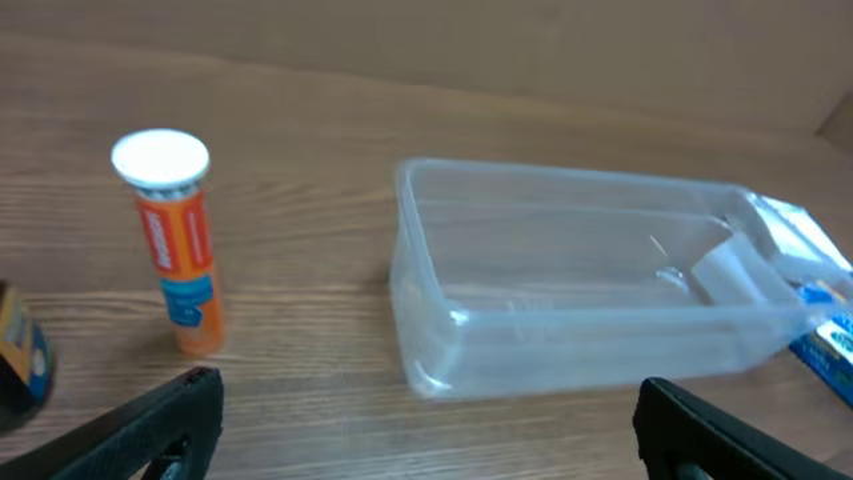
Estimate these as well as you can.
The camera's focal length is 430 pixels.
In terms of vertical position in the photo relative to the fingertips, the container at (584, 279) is further up.
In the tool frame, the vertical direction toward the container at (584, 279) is down.
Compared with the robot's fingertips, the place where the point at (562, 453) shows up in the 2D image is lower.
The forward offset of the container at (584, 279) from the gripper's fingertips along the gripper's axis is 266 millimetres.
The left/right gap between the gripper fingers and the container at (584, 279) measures 141 millimetres to the right.
